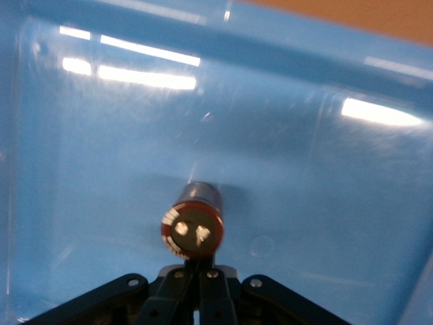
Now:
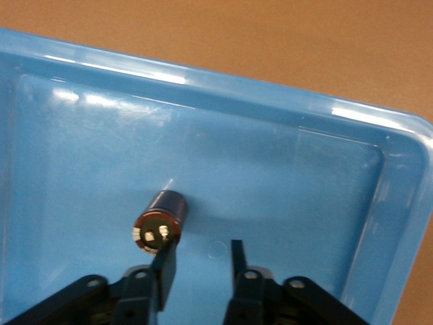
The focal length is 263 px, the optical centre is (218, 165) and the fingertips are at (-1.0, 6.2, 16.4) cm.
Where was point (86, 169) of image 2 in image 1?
[107, 143]
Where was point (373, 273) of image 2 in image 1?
out of view
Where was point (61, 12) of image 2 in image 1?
out of view
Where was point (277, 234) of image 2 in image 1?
[334, 230]
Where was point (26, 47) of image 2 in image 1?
out of view
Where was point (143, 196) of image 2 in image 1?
[173, 180]
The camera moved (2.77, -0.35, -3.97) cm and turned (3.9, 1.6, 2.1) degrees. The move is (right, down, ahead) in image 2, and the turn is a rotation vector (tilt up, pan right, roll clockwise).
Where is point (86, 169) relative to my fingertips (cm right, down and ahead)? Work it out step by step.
Match in image 1: (107, 143)
Lens distortion: small
With the camera's turn undone = (107, 143) rotated by (-3.9, -1.6, -2.1) degrees = (98, 165)
Disparity in x = 98 - 86 = 12 px
Pixels from centre = 98 - 218 = -120 px
Depth = (focal length * move right - pixels from centre * move ahead) / disparity = (263 * 2.77 - (-120) * (-3.97)) / 12 = (728.51 - 476.4) / 12 = 252.11 / 12 = 21.0 cm
Right of the camera = (x - centre x) * depth / focal length = (86 - 218) * 21.0 / 263 = -10.5 cm
Down from the camera = (y - centre y) * depth / focal length = (169 - 165) * 21.0 / 263 = 0.3 cm
From the fingertips = (right, down, depth) - fingertips = (-10.5, 0.3, 21.0) - (-1.0, 6.2, 16.4) = (-9.5, -5.9, 4.6) cm
If I closed now, would that point be between the fingertips? no
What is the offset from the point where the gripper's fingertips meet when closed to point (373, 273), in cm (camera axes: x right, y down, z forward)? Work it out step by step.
Match in image 1: out of view, so can't triangulate
Depth ≈ 20.2 cm
Right of the camera = (x - centre x) * depth / focal length = (373 - 218) * 20.2 / 263 = 11.9 cm
Down from the camera = (y - centre y) * depth / focal length = (273 - 165) * 20.2 / 263 = 8.3 cm
From the fingertips = (right, down, depth) - fingertips = (11.9, 8.3, 20.2) - (-1.0, 6.2, 16.4) = (12.9, 2.1, 3.8) cm
If I closed now, would that point be between the fingertips? no
